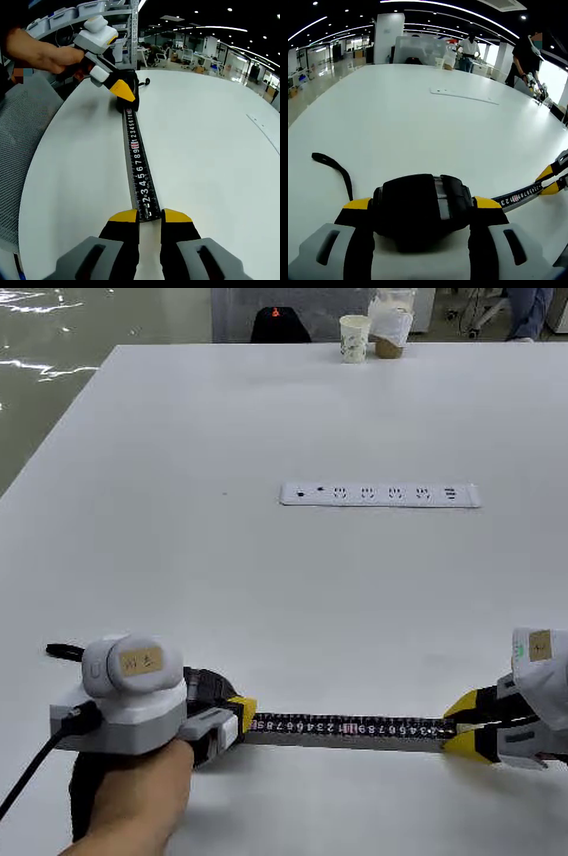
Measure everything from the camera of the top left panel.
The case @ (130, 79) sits 22.3cm from the camera.
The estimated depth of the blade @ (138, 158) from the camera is 15.6cm.
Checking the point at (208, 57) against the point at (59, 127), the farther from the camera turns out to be the point at (208, 57).
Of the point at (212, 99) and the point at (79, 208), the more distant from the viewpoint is the point at (212, 99).
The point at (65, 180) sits 14.4cm from the camera.
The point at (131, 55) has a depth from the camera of 83.0cm.
